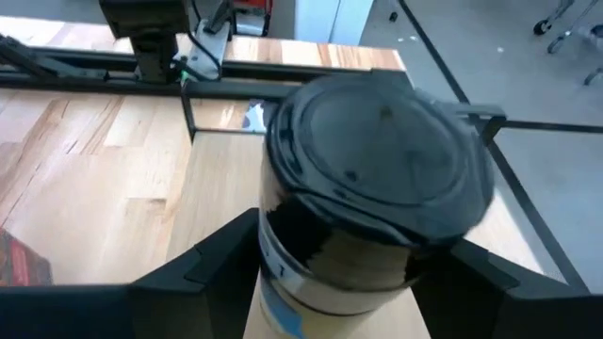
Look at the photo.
How far is the dark-lidded jar displaced vertically from the end effector's aim, in the end effector frame in inches?
Up by 1.3 in
